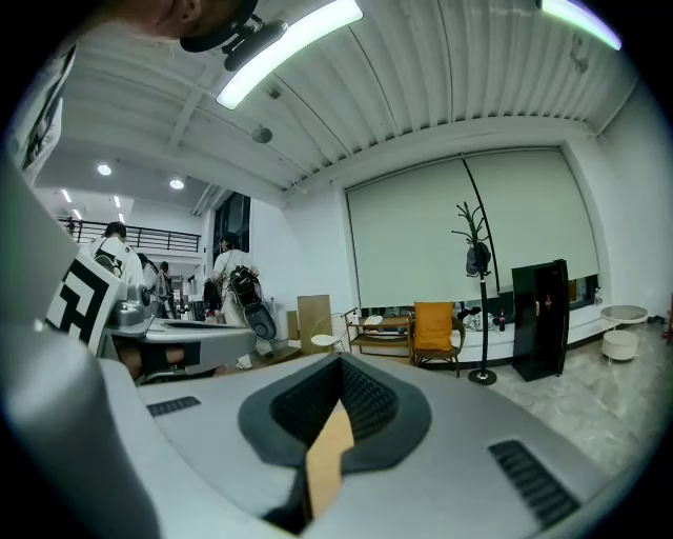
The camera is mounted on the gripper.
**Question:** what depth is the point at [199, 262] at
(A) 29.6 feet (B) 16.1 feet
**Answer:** B

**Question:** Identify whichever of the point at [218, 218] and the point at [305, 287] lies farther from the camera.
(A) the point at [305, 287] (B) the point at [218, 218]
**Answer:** B

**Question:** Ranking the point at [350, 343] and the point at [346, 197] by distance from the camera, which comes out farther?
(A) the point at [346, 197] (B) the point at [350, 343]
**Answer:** A

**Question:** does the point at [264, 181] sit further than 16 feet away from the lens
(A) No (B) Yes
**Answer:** A

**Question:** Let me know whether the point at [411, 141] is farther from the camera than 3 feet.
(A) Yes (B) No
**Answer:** A

